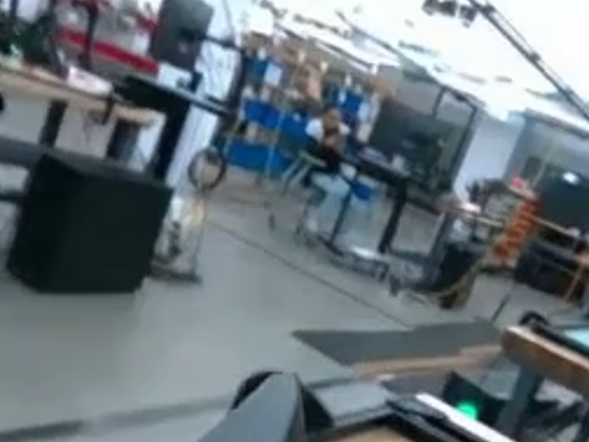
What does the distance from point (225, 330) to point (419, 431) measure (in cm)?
291.9

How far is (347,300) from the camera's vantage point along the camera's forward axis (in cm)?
504.1

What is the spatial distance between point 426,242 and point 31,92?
303.6 centimetres

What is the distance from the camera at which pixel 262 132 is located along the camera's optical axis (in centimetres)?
551.7

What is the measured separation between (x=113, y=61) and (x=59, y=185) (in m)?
1.055

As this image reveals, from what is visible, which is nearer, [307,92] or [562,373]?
[562,373]

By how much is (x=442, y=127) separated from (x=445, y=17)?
2.551 feet

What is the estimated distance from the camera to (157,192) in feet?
11.979

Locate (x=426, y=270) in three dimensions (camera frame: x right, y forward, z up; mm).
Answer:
(932, 5221, -343)

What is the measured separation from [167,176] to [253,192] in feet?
5.167

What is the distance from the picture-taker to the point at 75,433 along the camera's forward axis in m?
2.343

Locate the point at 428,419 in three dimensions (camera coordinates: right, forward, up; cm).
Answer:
(15.6, 85.0, -23.0)

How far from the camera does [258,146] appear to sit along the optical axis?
18.195 feet

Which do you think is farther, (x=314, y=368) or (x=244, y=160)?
(x=244, y=160)

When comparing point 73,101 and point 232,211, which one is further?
point 232,211

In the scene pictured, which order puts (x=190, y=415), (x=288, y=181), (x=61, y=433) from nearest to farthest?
(x=61, y=433) → (x=190, y=415) → (x=288, y=181)

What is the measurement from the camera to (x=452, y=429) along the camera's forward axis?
84.6cm

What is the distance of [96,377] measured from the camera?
2770 millimetres

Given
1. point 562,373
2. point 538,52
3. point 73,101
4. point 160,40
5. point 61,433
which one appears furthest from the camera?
point 538,52

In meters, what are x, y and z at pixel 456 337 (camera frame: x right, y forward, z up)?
(0.989, 4.471, -0.707)

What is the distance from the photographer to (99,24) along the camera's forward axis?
427.3cm

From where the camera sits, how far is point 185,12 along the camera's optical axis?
4409 millimetres

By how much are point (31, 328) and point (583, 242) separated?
3.405m
